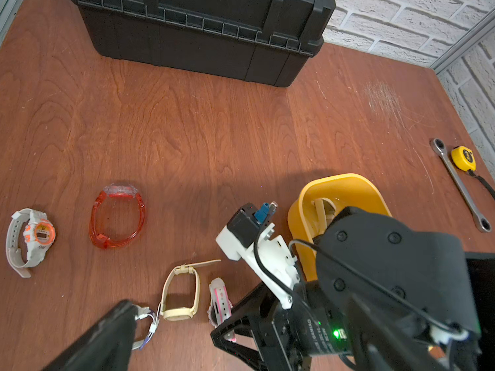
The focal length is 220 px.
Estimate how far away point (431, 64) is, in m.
0.746
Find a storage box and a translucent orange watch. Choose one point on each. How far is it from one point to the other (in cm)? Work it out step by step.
Storage box: at (240, 27), depth ≈ 36.1 cm
Translucent orange watch: at (115, 192), depth ≈ 29.0 cm
Gap in the image plane ≈ 29.6 cm
Depth gap = 36.1 - 29.0 = 7.1 cm
Straight-line distance = sqrt(gap in the image plane^2 + depth gap^2) = sqrt(29.6^2 + 7.1^2) = 30.4 cm
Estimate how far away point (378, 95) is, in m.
0.586
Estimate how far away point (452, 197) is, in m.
0.511
